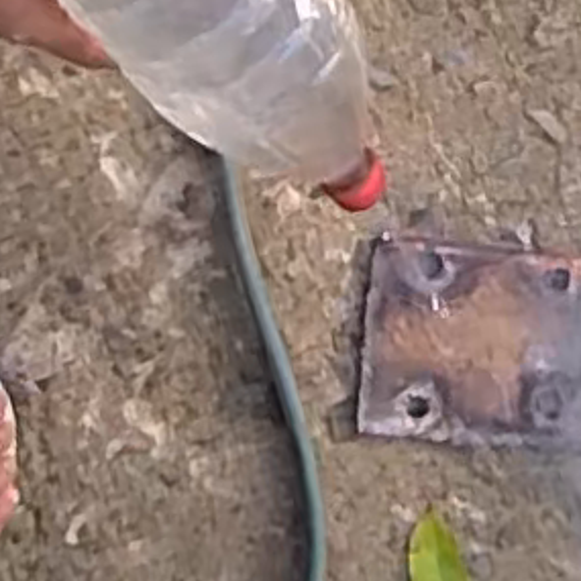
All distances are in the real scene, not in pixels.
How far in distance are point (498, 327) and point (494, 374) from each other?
0.096 feet

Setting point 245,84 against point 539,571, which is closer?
point 245,84

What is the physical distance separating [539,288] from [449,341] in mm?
67

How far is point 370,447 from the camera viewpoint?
73.0cm

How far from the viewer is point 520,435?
724mm

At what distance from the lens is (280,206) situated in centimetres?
72.6

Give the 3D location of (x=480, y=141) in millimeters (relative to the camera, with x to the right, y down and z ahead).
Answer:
(121, -95, 731)

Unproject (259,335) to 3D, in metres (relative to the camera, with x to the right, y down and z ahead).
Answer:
(-0.017, 0.026, 0.711)

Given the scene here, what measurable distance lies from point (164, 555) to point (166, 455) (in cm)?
5.9

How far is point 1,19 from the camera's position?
0.450 m

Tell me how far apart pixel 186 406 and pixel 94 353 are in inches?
2.52

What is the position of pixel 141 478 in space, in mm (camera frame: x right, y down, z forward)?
(-87, 111, 728)

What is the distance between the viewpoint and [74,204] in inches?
28.59

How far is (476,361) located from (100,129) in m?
0.272

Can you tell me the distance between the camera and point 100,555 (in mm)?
730

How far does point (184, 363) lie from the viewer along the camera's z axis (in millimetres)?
727

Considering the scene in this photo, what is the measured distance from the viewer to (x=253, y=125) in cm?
49.2

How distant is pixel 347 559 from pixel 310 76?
35.5 centimetres

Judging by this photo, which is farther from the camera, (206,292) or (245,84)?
(206,292)

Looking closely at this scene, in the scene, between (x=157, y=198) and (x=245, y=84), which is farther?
(x=157, y=198)

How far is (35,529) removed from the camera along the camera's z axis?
0.736 metres
